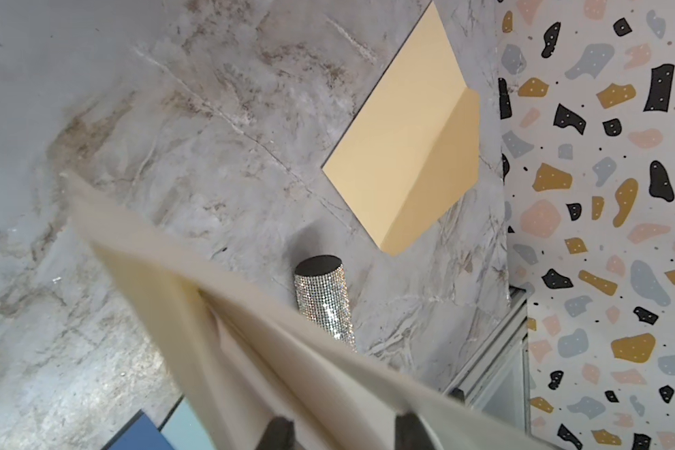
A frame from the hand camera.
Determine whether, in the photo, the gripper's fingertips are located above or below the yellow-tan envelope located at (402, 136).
below
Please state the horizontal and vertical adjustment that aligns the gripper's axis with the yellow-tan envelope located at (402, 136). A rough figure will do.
0.05 m to the right, 0.08 m down
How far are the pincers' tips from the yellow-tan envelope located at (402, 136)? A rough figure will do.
0.37 m
